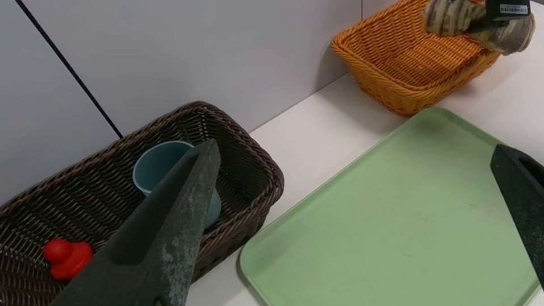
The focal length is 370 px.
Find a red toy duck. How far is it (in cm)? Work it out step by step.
Location: (67, 254)
Edges: (63, 279), (69, 242)
Apparent size = √((69 − 63)² + (279 − 242)²) = 37 px
Actual size ≈ 4.2 cm
Depth = focal length × actual size ÷ apparent size = 370 × 4.2 ÷ 37 = 42.0 cm
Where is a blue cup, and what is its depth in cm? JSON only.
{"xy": [160, 157], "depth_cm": 42.0}
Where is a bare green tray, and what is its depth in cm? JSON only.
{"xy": [388, 271], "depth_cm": 42.4}
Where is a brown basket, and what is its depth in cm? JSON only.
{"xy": [74, 209], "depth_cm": 43.6}
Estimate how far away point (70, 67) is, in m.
0.37
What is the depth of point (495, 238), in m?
0.44
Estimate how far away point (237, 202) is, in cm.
49.6
